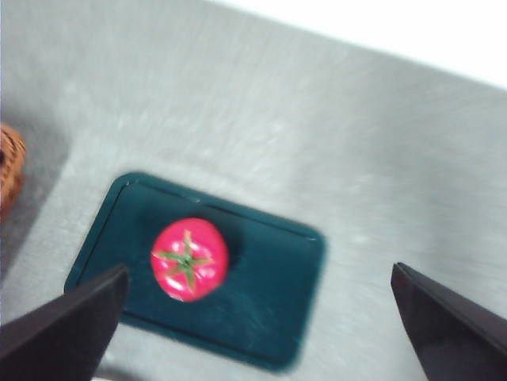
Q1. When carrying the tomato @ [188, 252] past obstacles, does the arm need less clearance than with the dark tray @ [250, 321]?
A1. yes

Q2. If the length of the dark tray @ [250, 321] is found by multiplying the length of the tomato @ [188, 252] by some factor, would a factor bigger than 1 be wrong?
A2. no

